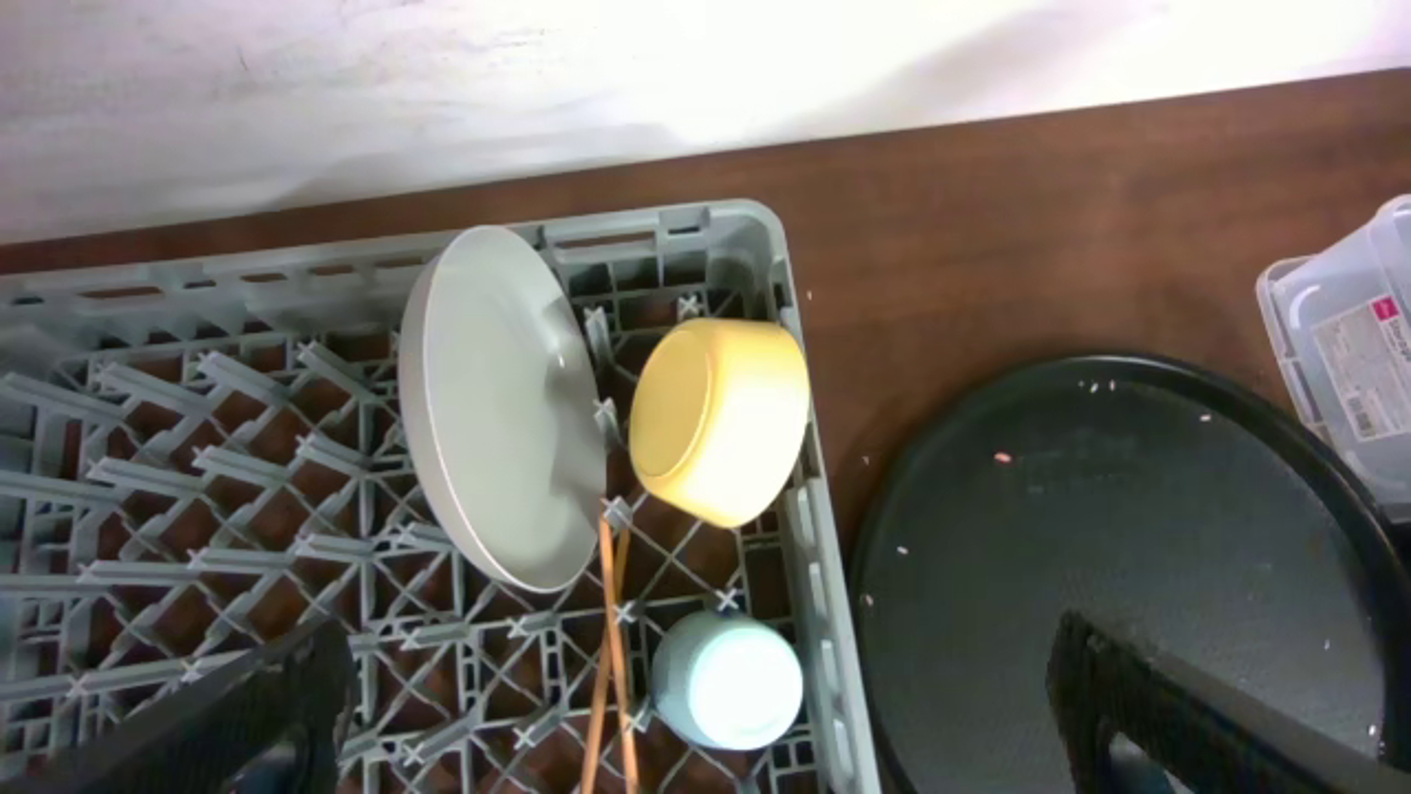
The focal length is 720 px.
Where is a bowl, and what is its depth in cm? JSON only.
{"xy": [717, 420], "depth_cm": 34.7}
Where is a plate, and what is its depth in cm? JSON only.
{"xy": [497, 409], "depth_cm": 38.4}
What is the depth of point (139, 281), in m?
0.41
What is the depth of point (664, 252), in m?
0.45
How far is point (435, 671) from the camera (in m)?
0.42
